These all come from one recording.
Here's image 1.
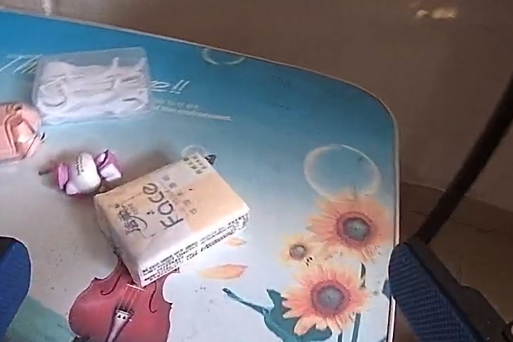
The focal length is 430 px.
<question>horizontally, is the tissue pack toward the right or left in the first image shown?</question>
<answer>left</answer>
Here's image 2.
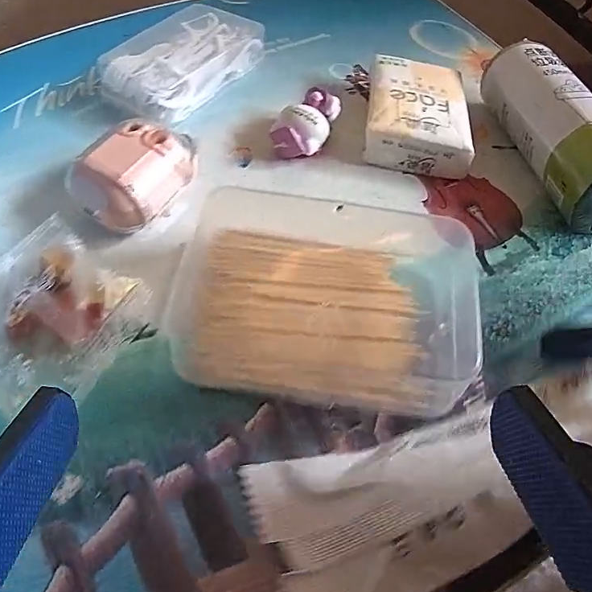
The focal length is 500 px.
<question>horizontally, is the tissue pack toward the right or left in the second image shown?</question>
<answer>right</answer>
